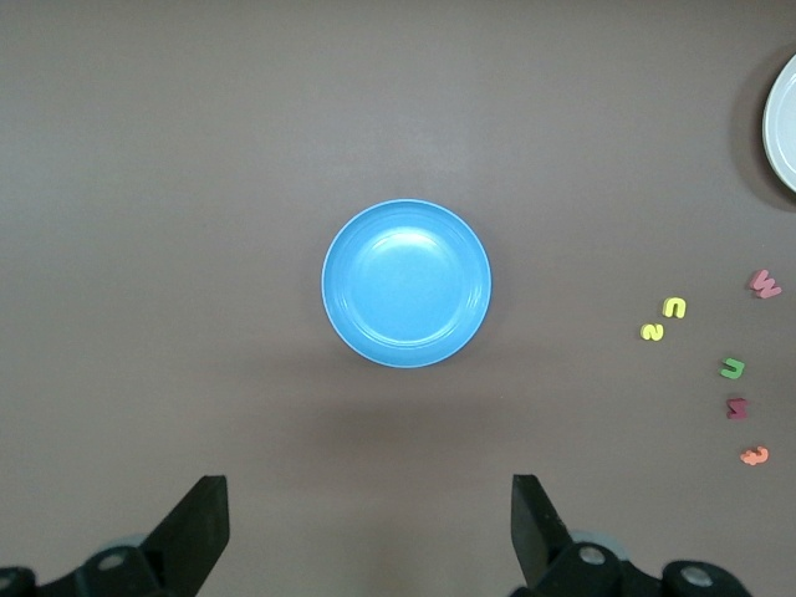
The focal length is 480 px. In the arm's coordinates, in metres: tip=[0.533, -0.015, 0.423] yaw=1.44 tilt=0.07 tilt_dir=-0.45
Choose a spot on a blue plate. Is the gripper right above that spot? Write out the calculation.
Blue plate: pixel (404, 279)
Where the gripper would land: (401, 300)
Gap right in the image ~ 0.005 m
Gap up in the image ~ 0.026 m
Image right, in the arm's axes = (cos(yaw), sin(yaw)) = (cos(1.44), sin(1.44)) = (0.130, 0.991)
Image up, in the arm's axes = (-sin(yaw), cos(yaw)) = (-0.991, 0.130)
Move = gap right * image right + gap up * image up = 0.005 * (0.130, 0.991) + 0.026 * (-0.991, 0.130) = (-0.025, 0.008) m
New position = tip + move = (0.533, -0.015) + (-0.025, 0.008) = (0.508, -0.007) m
Distance to move = sqrt((-0.025)**2 + 0.008**2) = 0.026 m
Lined up (within 0.02 m)? 0.026 >= 0.02, so no
